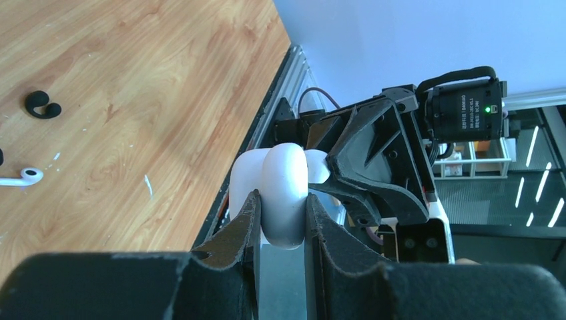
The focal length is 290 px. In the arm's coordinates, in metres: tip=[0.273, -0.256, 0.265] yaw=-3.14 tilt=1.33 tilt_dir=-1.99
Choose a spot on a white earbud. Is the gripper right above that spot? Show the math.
White earbud: pixel (32, 175)
Spot straight below the gripper: (56, 204)
Offset right in the image: about -0.025 m
Offset up in the image: about 0.025 m
Image right, in the arm's axes = (cos(yaw), sin(yaw)) = (cos(-3.14), sin(-3.14)) = (-1.000, -0.002)
Image up, in the arm's axes = (-sin(yaw), cos(yaw)) = (0.002, -1.000)
Move = offset right * image right + offset up * image up = -0.025 * (-1.000, -0.002) + 0.025 * (0.002, -1.000) = (0.025, -0.025) m
Target = tip + move = (0.273, -0.256) + (0.025, -0.025) = (0.298, -0.281) m
Length of the move = sqrt(0.025^2 + (-0.025)^2) = 0.035 m
Lined up (within 0.02 m)? 0.035 >= 0.02, so no
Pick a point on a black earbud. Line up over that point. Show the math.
Black earbud: pixel (38, 98)
Spot straight below the gripper: (56, 204)
Offset right in the image: about -0.034 m
Offset up in the image: about 0.094 m
Image right, in the arm's axes = (cos(yaw), sin(yaw)) = (cos(-3.14), sin(-3.14)) = (-1.000, -0.002)
Image up, in the arm's axes = (-sin(yaw), cos(yaw)) = (0.002, -1.000)
Move = offset right * image right + offset up * image up = -0.034 * (-1.000, -0.002) + 0.094 * (0.002, -1.000) = (0.034, -0.094) m
Target = tip + move = (0.273, -0.256) + (0.034, -0.094) = (0.307, -0.350) m
Length of the move = sqrt(0.034^2 + (-0.094)^2) = 0.100 m
Already lined up (within 0.02 m)? 0.100 >= 0.02, so no
